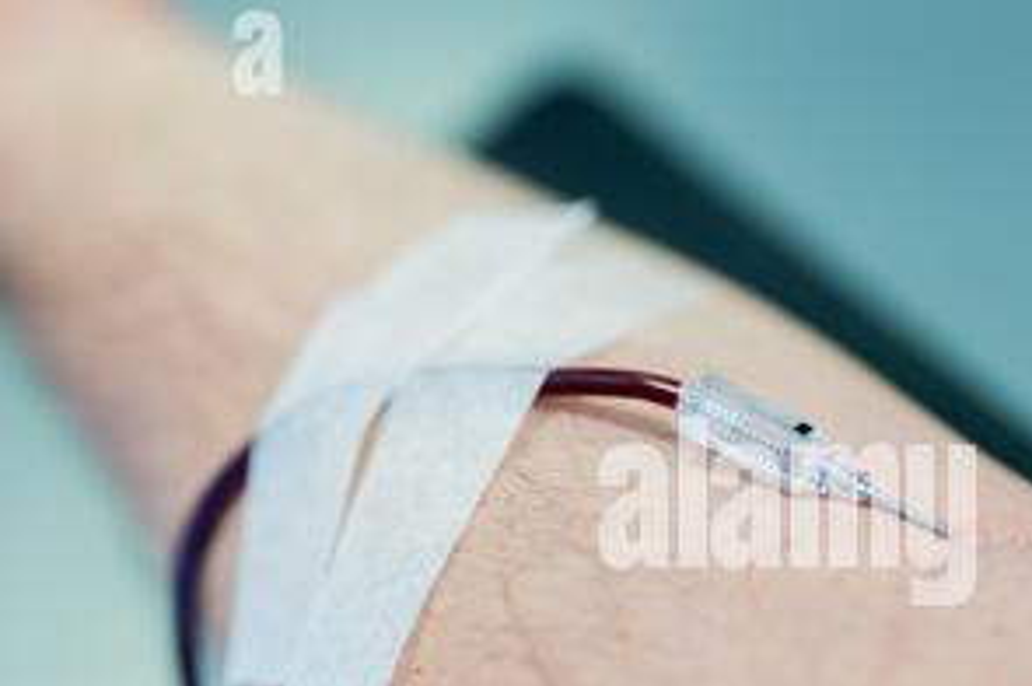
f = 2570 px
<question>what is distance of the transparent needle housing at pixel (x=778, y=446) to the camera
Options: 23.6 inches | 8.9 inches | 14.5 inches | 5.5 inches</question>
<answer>14.5 inches</answer>
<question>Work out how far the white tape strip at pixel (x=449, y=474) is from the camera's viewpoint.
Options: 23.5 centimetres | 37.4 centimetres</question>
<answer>37.4 centimetres</answer>
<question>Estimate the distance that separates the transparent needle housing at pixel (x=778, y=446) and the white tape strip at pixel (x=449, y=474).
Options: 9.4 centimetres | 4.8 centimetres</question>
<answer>4.8 centimetres</answer>
